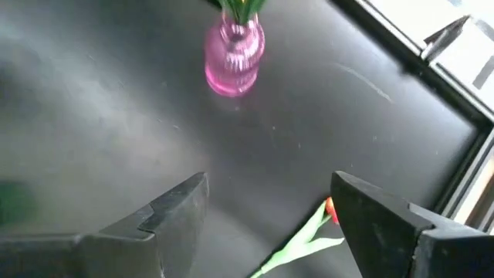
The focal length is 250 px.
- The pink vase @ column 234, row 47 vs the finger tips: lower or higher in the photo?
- higher
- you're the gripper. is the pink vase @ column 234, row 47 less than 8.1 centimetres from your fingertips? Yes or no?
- no
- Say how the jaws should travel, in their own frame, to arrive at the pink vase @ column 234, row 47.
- 2.8 centimetres to the left, 5.3 centimetres up, 16.0 centimetres forward
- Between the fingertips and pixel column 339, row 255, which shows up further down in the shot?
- pixel column 339, row 255
